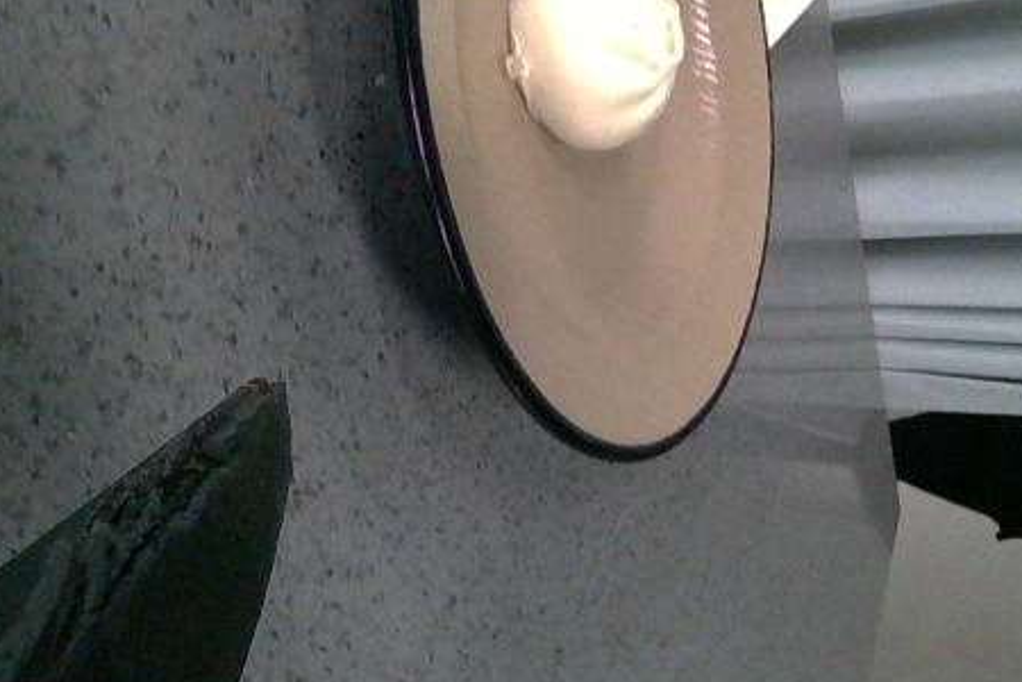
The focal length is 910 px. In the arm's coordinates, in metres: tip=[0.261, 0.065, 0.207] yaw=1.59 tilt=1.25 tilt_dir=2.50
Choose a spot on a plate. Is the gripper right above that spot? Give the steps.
Plate: pixel (607, 269)
Going straight down, the gripper lands at: (38, 430)
Gap right in the picture ≈ 0.150 m
Gap up in the picture ≈ 0.060 m
Picture right, in the arm's axes = (cos(yaw), sin(yaw)) = (cos(1.59), sin(1.59)) = (-0.019, 1.000)
Picture up, in the arm's axes = (-sin(yaw), cos(yaw)) = (-1.000, -0.019)
Move = gap right × picture right + gap up × picture up = 0.150 × (-0.019, 1.000) + 0.060 × (-1.000, -0.019) = (-0.063, 0.149) m
New position = tip + move = (0.261, 0.065) + (-0.063, 0.149) = (0.198, 0.214) m
Length of the move = √((-0.063)² + 0.149²) = 0.162 m
Lined up (within 0.02 m)? 0.162 ≥ 0.02, so no
